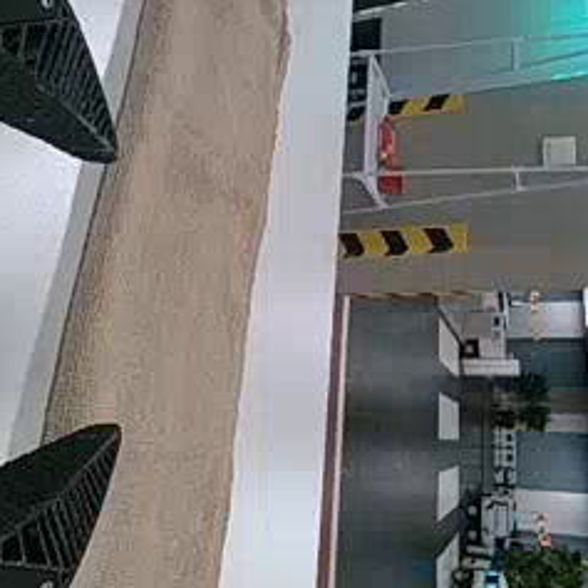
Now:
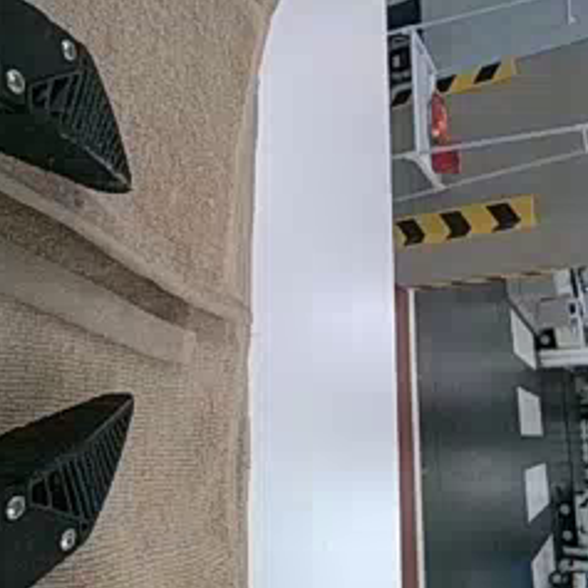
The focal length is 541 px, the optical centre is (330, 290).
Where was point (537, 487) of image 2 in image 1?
[448, 488]
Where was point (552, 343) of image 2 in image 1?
[475, 353]
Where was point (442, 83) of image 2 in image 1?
[395, 105]
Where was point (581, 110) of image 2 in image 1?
[518, 149]
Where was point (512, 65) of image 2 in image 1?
[460, 99]
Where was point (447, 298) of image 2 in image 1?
[381, 305]
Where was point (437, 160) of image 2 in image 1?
[383, 181]
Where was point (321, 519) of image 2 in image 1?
[256, 542]
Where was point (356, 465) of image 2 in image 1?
[287, 495]
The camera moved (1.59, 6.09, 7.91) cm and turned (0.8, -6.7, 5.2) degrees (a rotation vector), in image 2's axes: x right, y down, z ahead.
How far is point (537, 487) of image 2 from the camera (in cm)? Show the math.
Match in image 1: (448, 488)
Lens distortion: small
Without the rotation = (448, 488) rotated by (-0.8, 6.7, -5.2) degrees = (536, 489)
Shift in y = 489 − 487 = 2 px, too small to triangulate
Depth by eye ≈ 648.5 cm
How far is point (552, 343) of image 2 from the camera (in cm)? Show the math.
Match in image 1: (475, 353)
Lens distortion: small
Without the rotation = (475, 353) rotated by (-0.8, 6.7, -5.2) degrees = (551, 346)
Shift in y = 346 − 343 = 3 px, too small to triangulate
Depth by eye ≈ 858.5 cm
